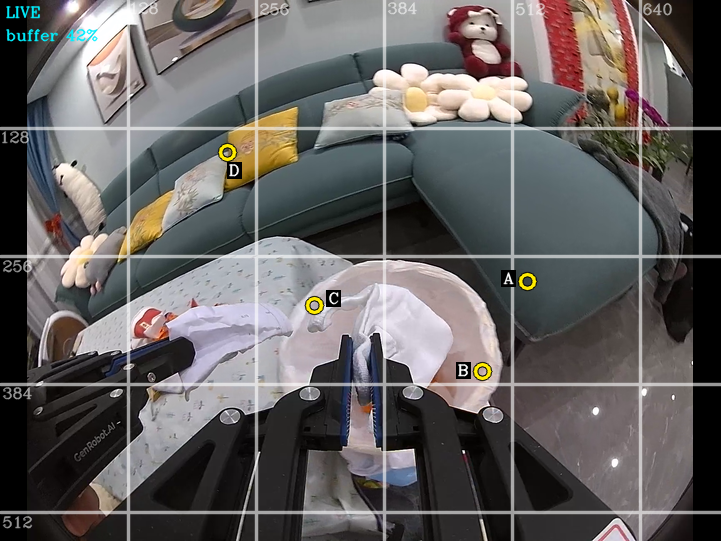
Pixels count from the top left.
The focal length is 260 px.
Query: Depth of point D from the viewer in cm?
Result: 116.9
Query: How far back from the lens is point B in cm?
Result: 23.1
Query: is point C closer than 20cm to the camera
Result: No.
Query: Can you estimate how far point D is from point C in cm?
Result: 130.8
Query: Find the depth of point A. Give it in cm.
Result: 39.9
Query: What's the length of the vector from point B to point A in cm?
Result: 26.0
